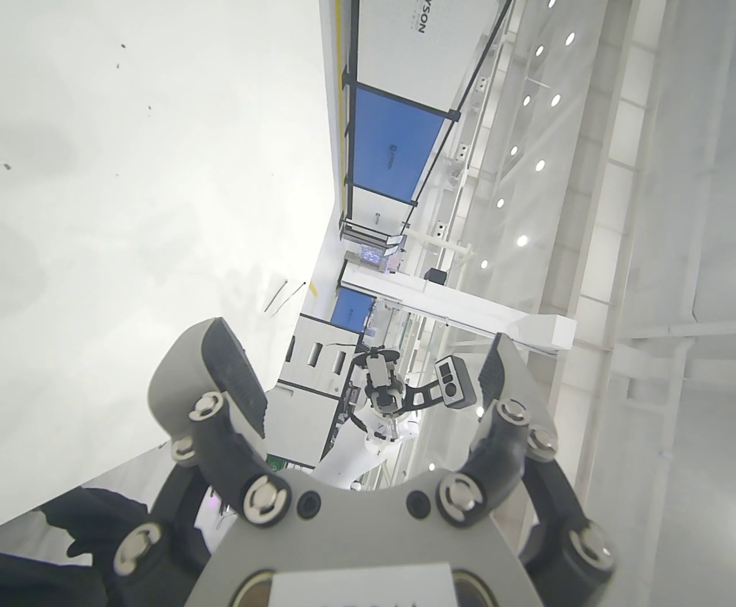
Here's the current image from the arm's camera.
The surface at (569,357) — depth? ~2.95 m
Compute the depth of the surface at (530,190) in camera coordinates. ~4.00 m
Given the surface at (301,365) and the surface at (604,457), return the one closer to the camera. The surface at (301,365)
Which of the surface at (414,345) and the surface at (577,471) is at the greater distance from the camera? The surface at (414,345)
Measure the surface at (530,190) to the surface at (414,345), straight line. ~3.05 m
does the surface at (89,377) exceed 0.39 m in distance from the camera No
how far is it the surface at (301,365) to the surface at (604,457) ~3.31 m
